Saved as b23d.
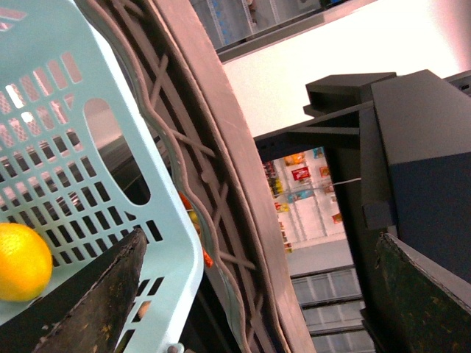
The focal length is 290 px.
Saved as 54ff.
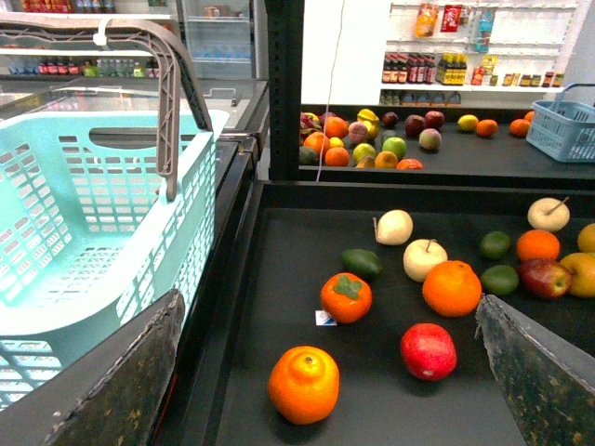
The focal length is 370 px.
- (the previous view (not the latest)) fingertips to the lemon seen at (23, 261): 0.26 meters.
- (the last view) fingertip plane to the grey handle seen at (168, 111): 0.19 meters.
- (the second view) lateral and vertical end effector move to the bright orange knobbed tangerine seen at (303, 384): Left by 0.00 meters / down by 0.32 meters.
